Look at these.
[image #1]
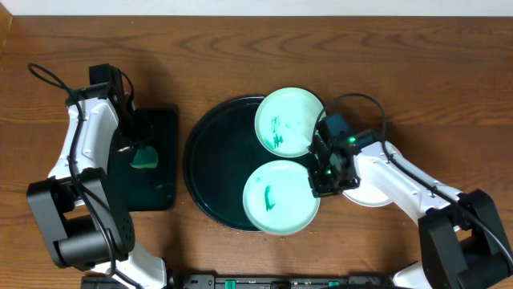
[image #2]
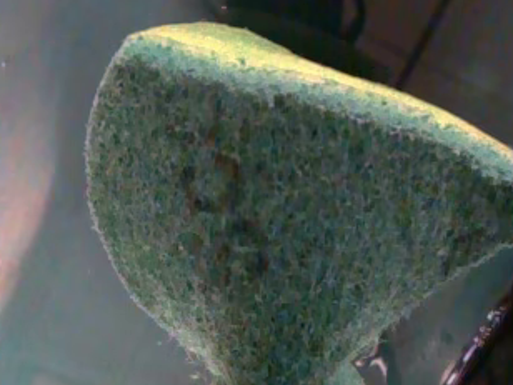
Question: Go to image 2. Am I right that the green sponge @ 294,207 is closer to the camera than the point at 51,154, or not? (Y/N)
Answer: Y.

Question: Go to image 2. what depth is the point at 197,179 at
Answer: 0.067 m.

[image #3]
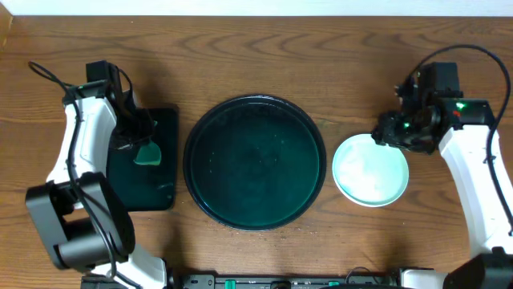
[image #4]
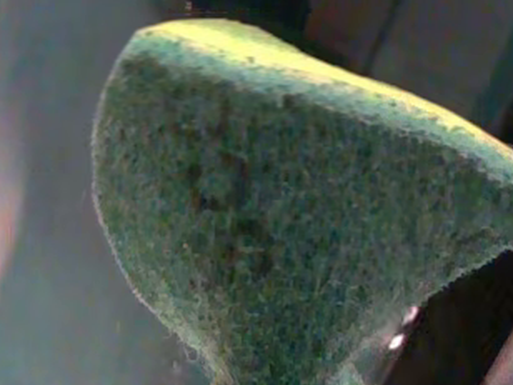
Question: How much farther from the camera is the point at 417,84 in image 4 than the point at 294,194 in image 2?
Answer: 0.087 m.

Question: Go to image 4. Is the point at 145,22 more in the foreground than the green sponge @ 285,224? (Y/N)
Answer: N.

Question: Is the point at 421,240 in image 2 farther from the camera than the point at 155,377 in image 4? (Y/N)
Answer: N.

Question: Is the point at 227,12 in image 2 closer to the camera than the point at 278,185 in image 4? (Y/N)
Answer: N.

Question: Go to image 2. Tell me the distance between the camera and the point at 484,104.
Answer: 0.140 m.

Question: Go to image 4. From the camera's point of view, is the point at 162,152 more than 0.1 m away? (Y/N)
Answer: N.

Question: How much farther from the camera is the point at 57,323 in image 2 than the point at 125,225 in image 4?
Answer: 0.092 m.

